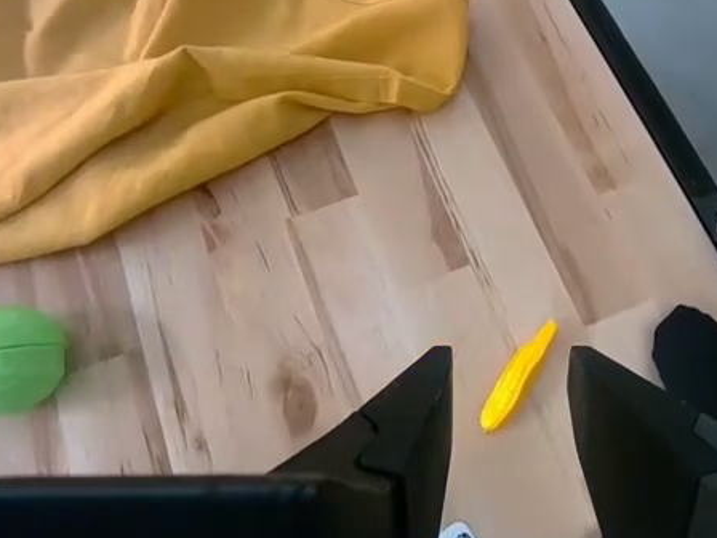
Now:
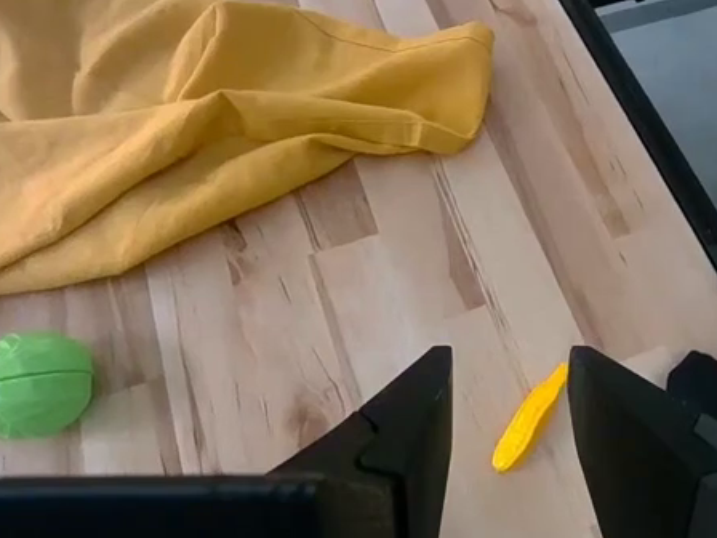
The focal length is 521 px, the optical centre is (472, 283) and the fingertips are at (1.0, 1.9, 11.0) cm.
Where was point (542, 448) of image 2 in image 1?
[530, 404]
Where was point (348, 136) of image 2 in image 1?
[322, 94]
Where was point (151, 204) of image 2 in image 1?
[117, 169]
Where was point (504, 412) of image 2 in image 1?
[491, 371]
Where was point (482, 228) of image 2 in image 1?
[463, 185]
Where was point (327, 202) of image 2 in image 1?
[303, 164]
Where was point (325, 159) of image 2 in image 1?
[299, 119]
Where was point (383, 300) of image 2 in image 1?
[364, 263]
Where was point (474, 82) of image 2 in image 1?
[452, 35]
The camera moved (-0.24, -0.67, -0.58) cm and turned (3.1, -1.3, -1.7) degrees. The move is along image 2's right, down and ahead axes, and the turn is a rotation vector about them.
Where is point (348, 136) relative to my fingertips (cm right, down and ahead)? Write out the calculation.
Same point in image 1: (322, 94)
Lens distortion: small
Without the rotation = (322, 94) rotated by (-3.1, 1.3, 1.7) degrees = (342, 122)
Parallax in y = 122 - 136 = -14 px
Pixels from centre = 122 - 283 = -161 px
Depth = (focal length · move down - pixels from centre · move ahead) / parallax = (521 · (-0.67) - (-161) · (-0.58)) / (-14) = (-349.07 - 93.38) / (-14) = -442.45 / (-14) = 31.6 cm
Right of the camera = (x - centre x) · depth / focal length = (348 - 472) · 31.6 / 521 = -7.5 cm
Down from the camera = (y - centre y) · depth / focal length = (136 - 283) · 31.6 / 521 = -8.9 cm
Offset = (right, down, depth) - fingertips = (-7.5, -8.9, 31.6) - (1.0, 1.9, 11.0) = (-8.5, -10.8, 20.6) cm
If I closed now, would that point be between the fingertips? no
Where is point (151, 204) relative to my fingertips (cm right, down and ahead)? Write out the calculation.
Same point in image 1: (117, 169)
Lens distortion: small
Without the rotation = (117, 169) rotated by (-3.1, 1.3, 1.7) degrees = (141, 190)
Parallax in y = 190 - 204 = -14 px
Pixels from centre = 190 - 283 = -93 px
Depth = (focal length · move down - pixels from centre · move ahead) / parallax = (521 · (-0.67) - (-93) · (-0.58)) / (-14) = (-349.07 - 53.94) / (-14) = -403.01 / (-14) = 28.8 cm
Right of the camera ≈ -18.0 cm
Down from the camera ≈ -4.4 cm
Offset = (right, down, depth) - fingertips = (-18.0, -4.4, 28.8) - (1.0, 1.9, 11.0) = (-19.0, -6.3, 17.8) cm
If I closed now, would that point be between the fingertips? no
